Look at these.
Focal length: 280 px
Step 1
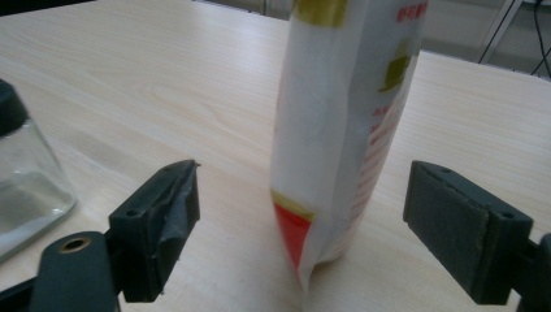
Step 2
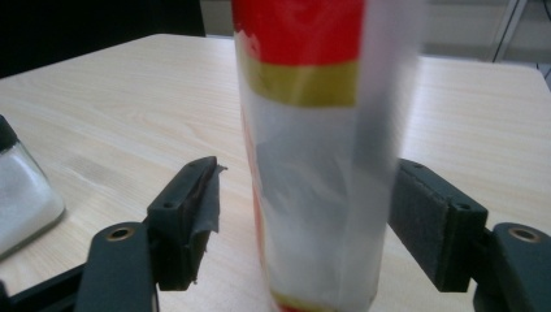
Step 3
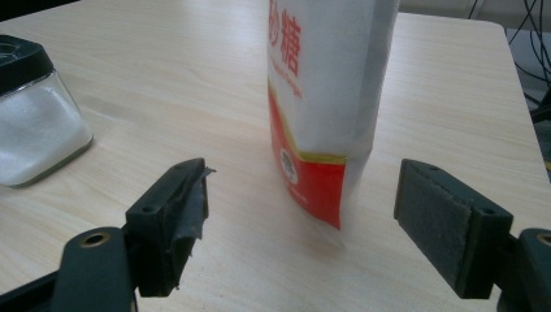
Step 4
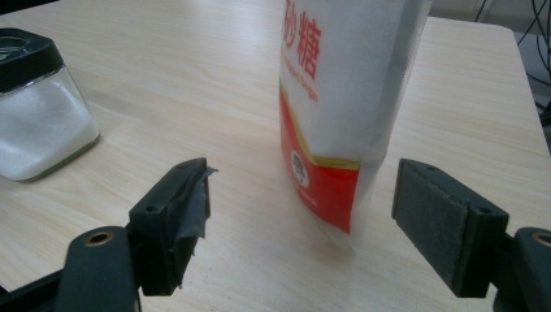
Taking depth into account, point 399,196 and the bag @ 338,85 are 46mm apart.
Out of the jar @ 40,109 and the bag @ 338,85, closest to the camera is the bag.
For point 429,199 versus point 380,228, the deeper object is point 380,228.
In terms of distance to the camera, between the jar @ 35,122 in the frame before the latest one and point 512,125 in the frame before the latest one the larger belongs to point 512,125 in the frame before the latest one.
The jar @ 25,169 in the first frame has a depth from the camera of 145mm.
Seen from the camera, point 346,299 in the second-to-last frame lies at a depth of 146mm.
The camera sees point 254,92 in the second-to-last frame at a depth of 303mm.
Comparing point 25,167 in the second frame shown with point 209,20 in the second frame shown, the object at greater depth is point 209,20 in the second frame shown.
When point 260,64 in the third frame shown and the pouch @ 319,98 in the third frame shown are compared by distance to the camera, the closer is the pouch @ 319,98 in the third frame shown.
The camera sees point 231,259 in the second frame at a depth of 179mm.
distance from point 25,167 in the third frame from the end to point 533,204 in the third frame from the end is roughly 351mm
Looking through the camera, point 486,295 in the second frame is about 64mm away.
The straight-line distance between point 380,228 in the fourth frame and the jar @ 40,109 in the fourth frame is 239mm.
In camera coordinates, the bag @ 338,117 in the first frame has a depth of 91mm.
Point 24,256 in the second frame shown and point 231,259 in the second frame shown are 143mm apart.
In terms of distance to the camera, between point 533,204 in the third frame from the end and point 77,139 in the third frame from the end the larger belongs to point 77,139 in the third frame from the end.
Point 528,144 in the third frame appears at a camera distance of 236mm.
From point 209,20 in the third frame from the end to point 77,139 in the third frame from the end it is 1644mm.
